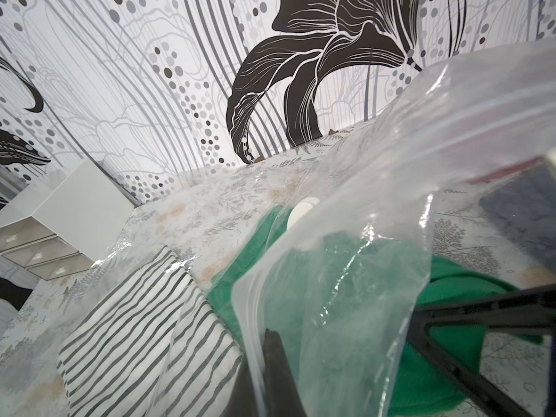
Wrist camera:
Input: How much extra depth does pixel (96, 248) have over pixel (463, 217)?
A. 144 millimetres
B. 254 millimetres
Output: A
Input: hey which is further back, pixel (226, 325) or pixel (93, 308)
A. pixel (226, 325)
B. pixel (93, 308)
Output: B
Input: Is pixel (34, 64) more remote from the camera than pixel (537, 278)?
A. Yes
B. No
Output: A
